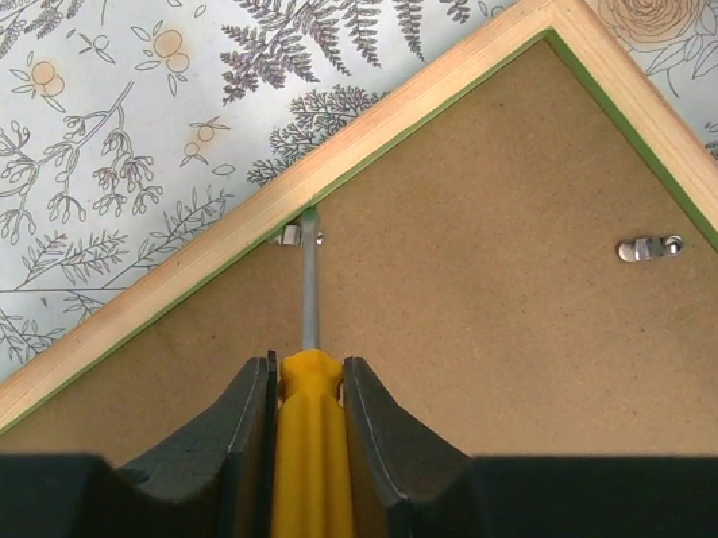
What's the camera's distance to the spot at pixel <509, 6>? Use a full sentence.

The distance between the lens and the spot at pixel <509, 6> is 0.221 metres.

What is the depth value of the spot at pixel <366, 216>? Use a full sentence.

Looking through the camera, the spot at pixel <366, 216> is about 0.226 metres away.

Distance of the spot at pixel <520, 302> from the lens? Use a full sentence.

From the lens, the spot at pixel <520, 302> is about 0.220 metres away.

Quick one: depth of the spot at pixel <196, 455>? Use a full sentence.

The z-distance from the camera to the spot at pixel <196, 455> is 0.079 metres.

Would the spot at pixel <136, 437> be more than 0.5 metres from the camera in this shot? (Y/N)

N.

